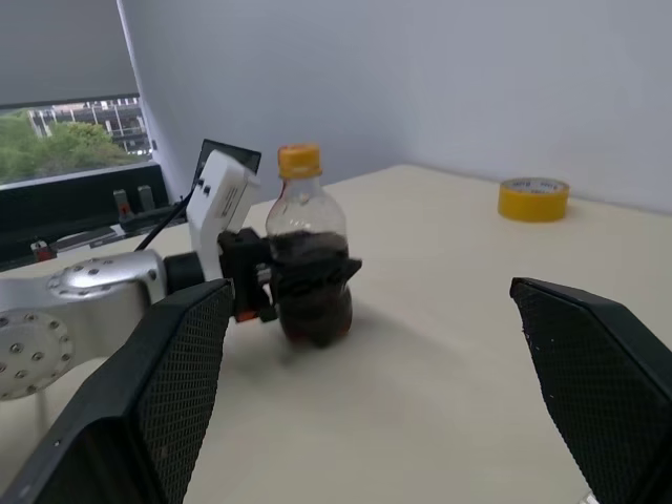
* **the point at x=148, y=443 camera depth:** 6.0 cm.
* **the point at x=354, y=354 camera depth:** 32.9 cm.
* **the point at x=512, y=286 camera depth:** 10.4 cm.
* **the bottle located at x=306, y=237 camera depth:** 30.9 cm.
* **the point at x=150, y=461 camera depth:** 6.1 cm.
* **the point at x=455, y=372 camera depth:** 30.1 cm.
